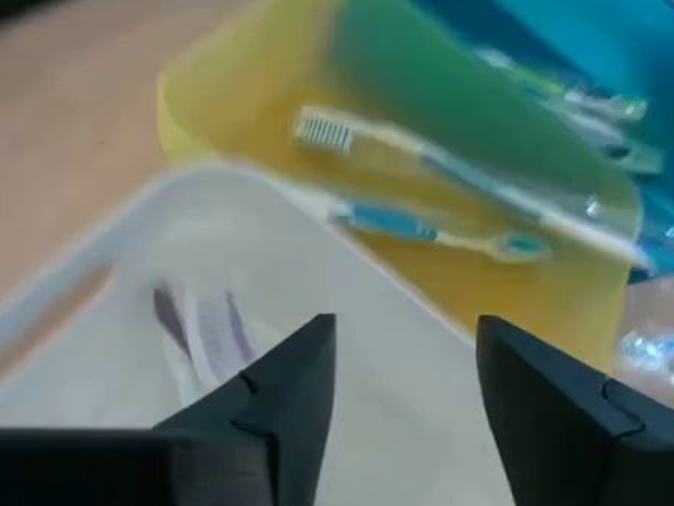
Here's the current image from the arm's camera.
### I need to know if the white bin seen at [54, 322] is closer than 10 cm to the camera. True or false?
false

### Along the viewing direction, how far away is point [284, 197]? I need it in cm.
14.2 cm

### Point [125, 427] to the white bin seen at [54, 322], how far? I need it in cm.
4.6 cm

